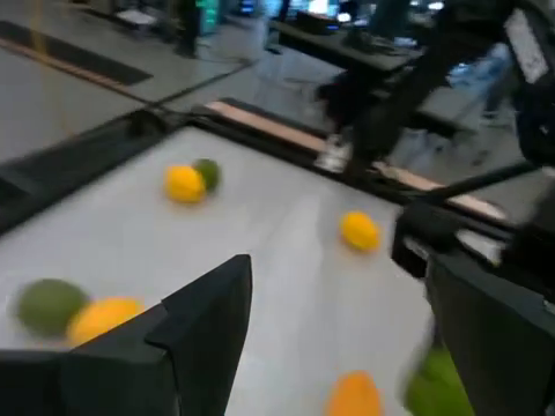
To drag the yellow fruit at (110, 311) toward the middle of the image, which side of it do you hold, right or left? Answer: right
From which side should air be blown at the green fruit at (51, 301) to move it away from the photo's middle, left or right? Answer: right
